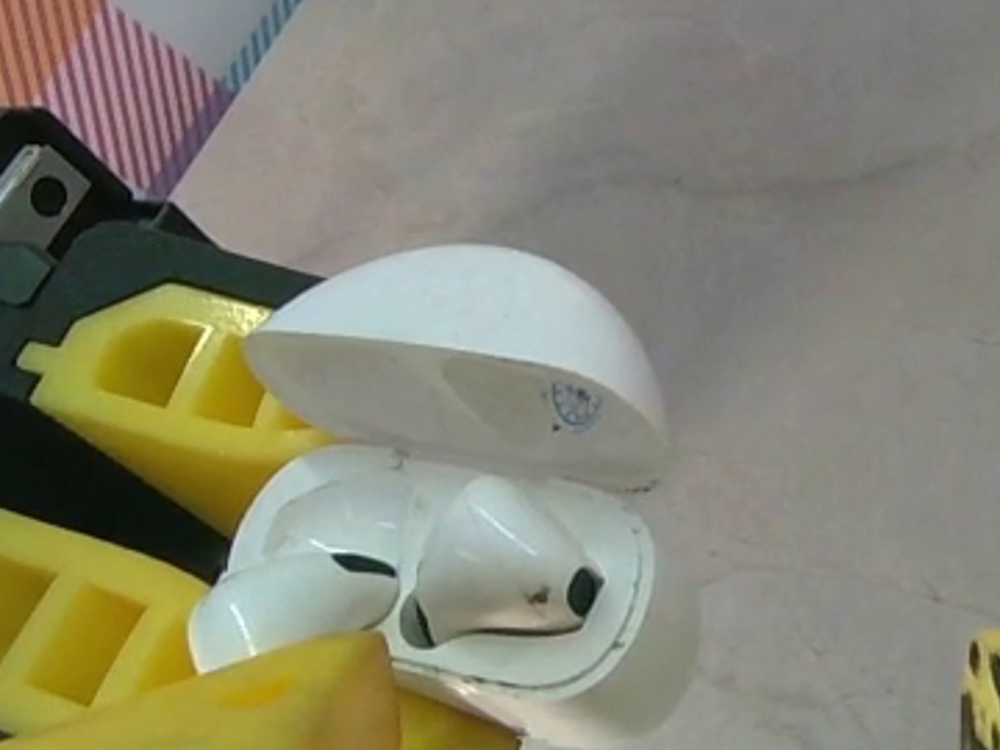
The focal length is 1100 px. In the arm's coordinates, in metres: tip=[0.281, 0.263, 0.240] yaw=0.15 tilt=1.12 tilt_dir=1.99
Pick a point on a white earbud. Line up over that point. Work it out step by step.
White earbud: at (501, 570)
Going straight down, the gripper lands at: (676, 687)
Offset right in the image ≈ -0.010 m
Offset up in the image ≈ 0.009 m
Image right, in the arm's axes = (cos(yaw), sin(yaw)) = (cos(0.15), sin(0.15)) = (0.989, 0.149)
Image up, in the arm's axes = (-sin(yaw), cos(yaw)) = (-0.149, 0.989)
Move = offset right * image right + offset up * image up = -0.010 * (0.989, 0.149) + 0.009 * (-0.149, 0.989) = (-0.011, 0.007) m
Goal = tip + move = (0.281, 0.263) + (-0.011, 0.007) = (0.270, 0.270) m
Distance to move = sqrt((-0.011)^2 + 0.007^2) = 0.013 m
Lined up to begin with (within 0.02 m)? 0.013 < 0.02, so yes
